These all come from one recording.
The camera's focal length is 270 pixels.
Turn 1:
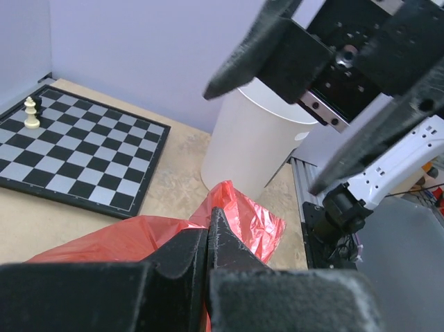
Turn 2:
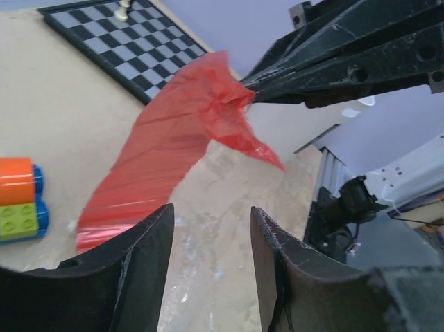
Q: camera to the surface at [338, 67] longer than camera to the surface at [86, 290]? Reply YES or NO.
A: YES
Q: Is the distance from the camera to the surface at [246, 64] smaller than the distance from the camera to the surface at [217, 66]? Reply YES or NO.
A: NO
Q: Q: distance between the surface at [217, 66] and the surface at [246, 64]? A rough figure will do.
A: ~73 cm
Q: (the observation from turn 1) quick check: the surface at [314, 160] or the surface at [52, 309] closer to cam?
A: the surface at [52, 309]
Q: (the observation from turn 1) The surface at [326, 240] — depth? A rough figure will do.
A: ~60 cm
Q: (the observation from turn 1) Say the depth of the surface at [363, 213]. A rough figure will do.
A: ~52 cm
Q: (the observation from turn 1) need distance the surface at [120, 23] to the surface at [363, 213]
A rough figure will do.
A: ~71 cm
